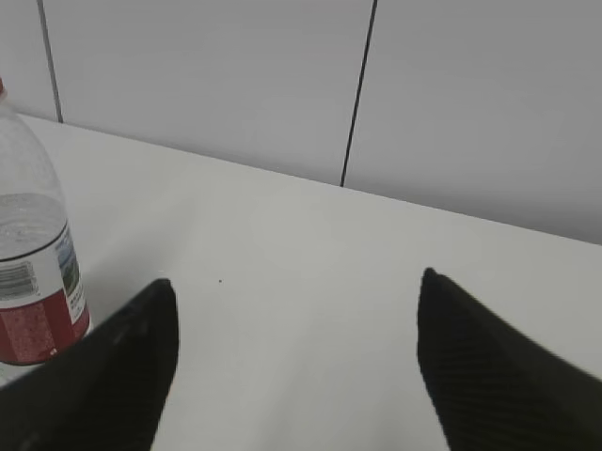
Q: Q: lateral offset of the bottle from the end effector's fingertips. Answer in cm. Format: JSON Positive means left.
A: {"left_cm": 15.0}
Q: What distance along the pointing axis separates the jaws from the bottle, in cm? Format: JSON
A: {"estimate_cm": 13.2}
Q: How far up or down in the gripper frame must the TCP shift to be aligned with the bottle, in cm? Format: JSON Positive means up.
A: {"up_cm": -10.0}
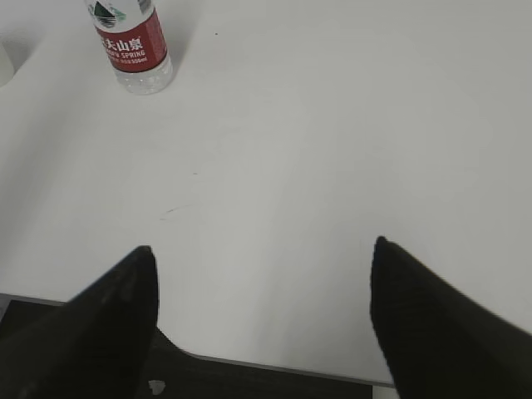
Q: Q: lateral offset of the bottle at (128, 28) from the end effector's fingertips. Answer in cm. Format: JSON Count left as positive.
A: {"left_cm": 12.0}
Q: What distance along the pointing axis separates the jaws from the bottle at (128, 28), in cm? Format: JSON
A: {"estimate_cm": 31.3}
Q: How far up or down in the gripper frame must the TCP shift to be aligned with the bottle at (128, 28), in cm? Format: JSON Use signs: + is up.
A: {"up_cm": 4.7}
